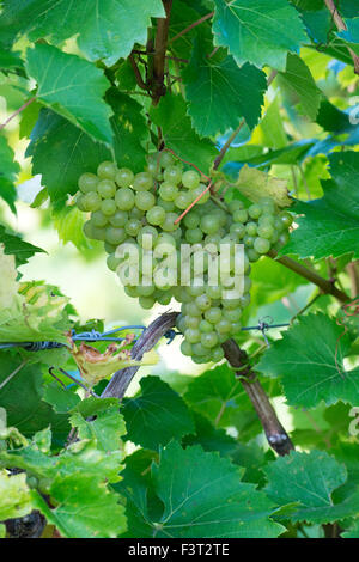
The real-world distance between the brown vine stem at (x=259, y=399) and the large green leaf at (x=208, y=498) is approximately 17.6 centimetres.
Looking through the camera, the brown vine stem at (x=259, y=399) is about 89.3 centimetres away.
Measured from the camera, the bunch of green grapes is 77.1 centimetres away.
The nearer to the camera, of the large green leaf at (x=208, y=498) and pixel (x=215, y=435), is the large green leaf at (x=208, y=498).
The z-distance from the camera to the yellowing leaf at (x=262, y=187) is 80.0 centimetres.
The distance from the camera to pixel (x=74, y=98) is 65.5 centimetres.
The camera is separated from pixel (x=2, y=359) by 74.4 centimetres.
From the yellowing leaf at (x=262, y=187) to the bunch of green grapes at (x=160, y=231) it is 9.1 centimetres.
